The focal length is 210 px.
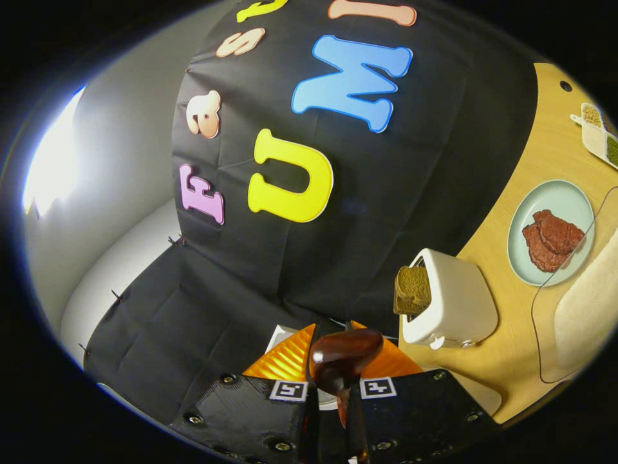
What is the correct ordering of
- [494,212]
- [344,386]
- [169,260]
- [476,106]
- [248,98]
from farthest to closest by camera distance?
[169,260]
[248,98]
[494,212]
[476,106]
[344,386]

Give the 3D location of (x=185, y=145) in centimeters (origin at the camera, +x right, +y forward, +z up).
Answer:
(-59.5, 76.1, 45.7)

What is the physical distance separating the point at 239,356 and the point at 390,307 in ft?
2.388

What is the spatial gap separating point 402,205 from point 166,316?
1.233m

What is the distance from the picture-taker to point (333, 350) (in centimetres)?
6.9

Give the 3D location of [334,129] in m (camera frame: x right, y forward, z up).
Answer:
(0.062, 0.498, 0.319)

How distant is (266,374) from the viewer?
70 millimetres

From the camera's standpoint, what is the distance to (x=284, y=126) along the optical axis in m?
0.550

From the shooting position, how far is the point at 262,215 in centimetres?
75.8

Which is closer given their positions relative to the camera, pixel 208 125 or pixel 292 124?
pixel 292 124

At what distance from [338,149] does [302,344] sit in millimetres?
548

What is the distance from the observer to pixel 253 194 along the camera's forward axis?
730 millimetres

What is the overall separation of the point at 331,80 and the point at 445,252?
2.200 feet

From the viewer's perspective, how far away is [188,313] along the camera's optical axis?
2.872ft

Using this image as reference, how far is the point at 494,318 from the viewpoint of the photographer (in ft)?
0.731

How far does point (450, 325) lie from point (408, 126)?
0.504 meters

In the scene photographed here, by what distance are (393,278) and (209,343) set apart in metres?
0.905

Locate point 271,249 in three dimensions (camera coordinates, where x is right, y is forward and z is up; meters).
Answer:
(-0.153, 0.825, -0.080)

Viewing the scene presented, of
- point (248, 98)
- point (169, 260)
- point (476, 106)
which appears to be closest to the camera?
point (476, 106)

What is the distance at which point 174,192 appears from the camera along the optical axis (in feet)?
3.075

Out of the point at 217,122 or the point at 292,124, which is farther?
the point at 217,122

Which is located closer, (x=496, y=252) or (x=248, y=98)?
(x=496, y=252)

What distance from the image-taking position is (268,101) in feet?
1.705
